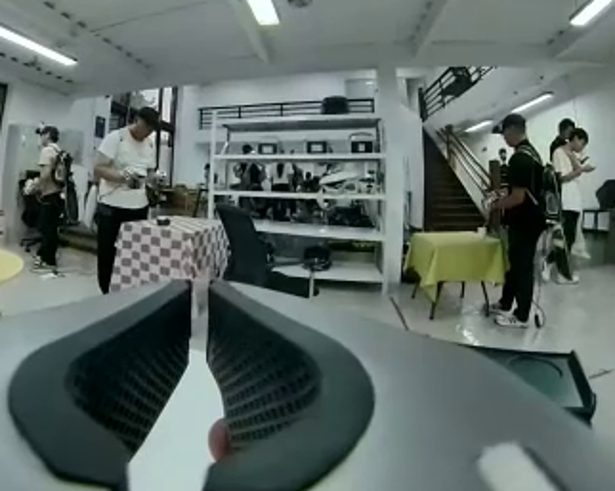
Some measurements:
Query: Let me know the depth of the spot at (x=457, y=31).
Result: 113.0 inches
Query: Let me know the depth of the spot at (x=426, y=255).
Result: 106.5 inches
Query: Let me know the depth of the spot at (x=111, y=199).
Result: 76.7 inches
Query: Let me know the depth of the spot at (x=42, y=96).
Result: 118.9 inches
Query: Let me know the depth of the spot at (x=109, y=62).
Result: 106.1 inches
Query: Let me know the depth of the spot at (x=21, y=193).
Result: 111.1 inches
